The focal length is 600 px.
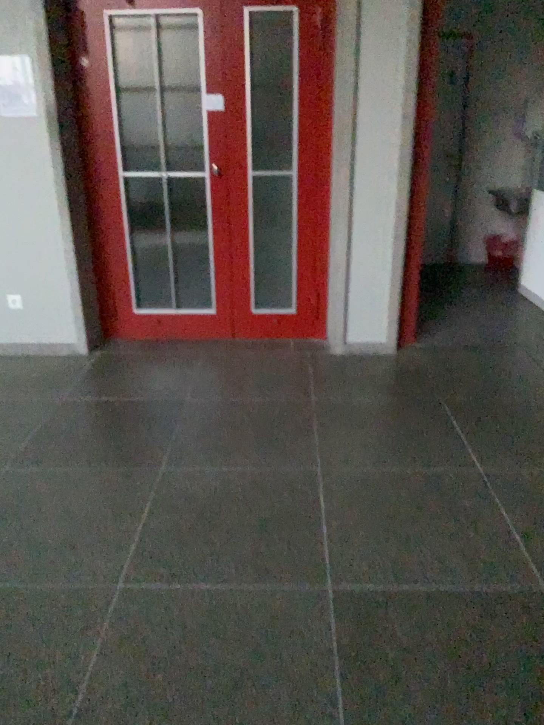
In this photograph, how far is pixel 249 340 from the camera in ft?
13.2

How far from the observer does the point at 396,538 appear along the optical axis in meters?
2.13

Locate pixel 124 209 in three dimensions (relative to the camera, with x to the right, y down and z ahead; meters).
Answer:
(-0.92, -0.91, 3.80)

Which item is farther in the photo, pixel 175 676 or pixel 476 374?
pixel 476 374

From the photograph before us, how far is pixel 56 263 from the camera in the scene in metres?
3.70

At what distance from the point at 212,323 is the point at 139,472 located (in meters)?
1.69

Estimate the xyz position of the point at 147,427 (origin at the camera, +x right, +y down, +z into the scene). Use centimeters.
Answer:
(-59, 35, 289)

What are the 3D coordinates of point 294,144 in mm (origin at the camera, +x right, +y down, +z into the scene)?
(143, -1260, 3617)

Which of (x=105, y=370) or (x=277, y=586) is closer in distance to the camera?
(x=277, y=586)

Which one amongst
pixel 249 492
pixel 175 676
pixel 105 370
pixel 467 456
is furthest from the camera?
pixel 105 370

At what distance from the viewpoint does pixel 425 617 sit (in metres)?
1.79

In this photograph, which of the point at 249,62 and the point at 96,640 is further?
the point at 249,62

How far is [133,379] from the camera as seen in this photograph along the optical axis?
135 inches

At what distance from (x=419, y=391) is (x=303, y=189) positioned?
4.64ft

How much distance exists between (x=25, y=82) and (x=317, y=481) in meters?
2.68

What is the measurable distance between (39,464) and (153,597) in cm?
100

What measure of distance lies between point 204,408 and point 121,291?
4.28 feet

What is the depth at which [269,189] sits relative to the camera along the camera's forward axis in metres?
3.76

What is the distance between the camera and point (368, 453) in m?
2.66

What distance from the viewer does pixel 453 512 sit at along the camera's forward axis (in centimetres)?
226

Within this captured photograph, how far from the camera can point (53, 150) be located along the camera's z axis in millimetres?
3457

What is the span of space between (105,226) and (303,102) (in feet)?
4.74

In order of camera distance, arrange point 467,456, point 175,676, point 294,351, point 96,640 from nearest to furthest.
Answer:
point 175,676
point 96,640
point 467,456
point 294,351
